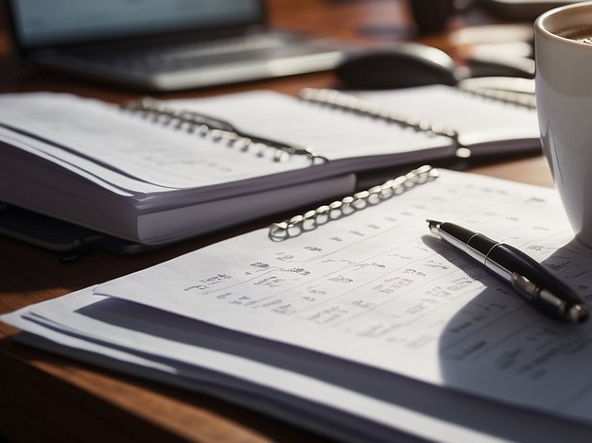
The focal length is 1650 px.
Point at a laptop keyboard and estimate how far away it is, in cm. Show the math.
Location: (200, 53)
Edges: (88, 59), (308, 45)
Apparent size = √((308 − 88)² + (59 − 45)²) = 220 px
Physical size ≈ 18.5 cm
Distance from the camera = focal length × physical size ÷ apparent size = 1650 × 18.5 ÷ 220 = 138.8 cm
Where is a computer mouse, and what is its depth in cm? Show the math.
Location: (398, 67)
Edges: (335, 70), (458, 66)
Apparent size = √((458 − 335)² + (70 − 66)²) = 123 px
Physical size ≈ 9.4 cm
Distance from the camera = focal length × physical size ÷ apparent size = 1650 × 9.4 ÷ 123 = 126.1 cm
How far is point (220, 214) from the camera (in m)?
0.983
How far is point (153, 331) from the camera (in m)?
0.866
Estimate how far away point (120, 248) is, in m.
0.958
